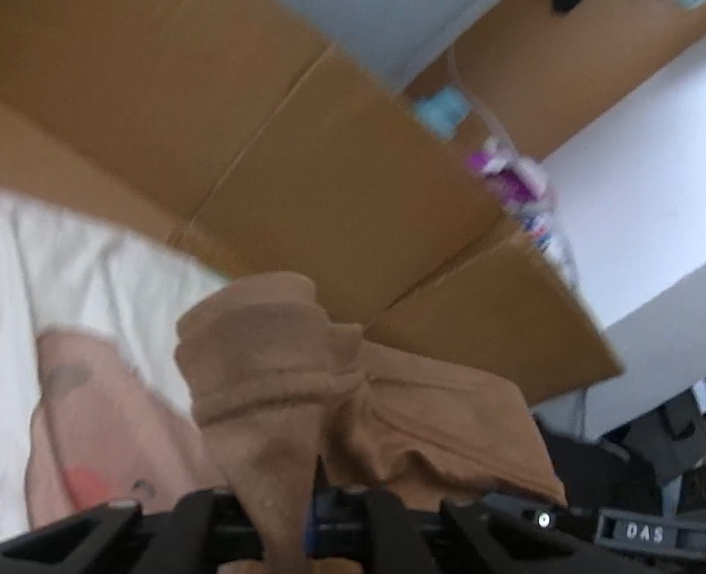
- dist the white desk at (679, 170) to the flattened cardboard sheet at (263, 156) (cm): 48.6
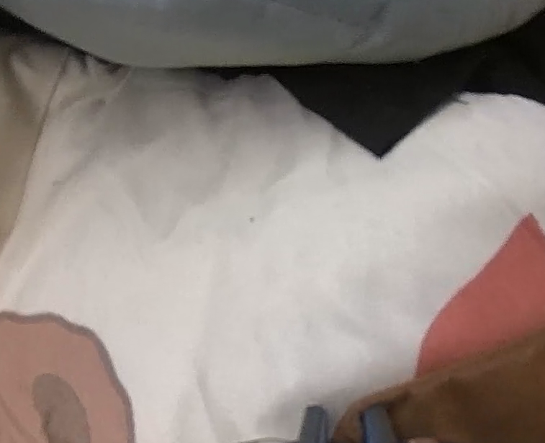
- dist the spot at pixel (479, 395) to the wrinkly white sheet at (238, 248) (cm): 8.6
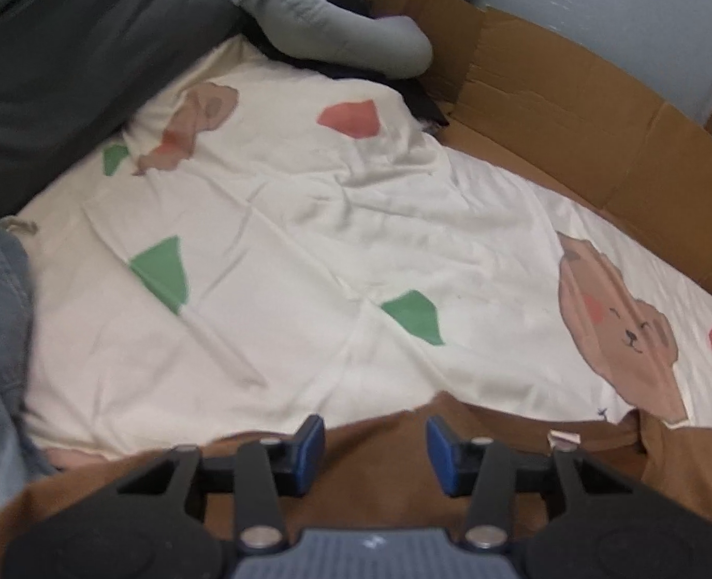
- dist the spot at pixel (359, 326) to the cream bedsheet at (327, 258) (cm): 6.6
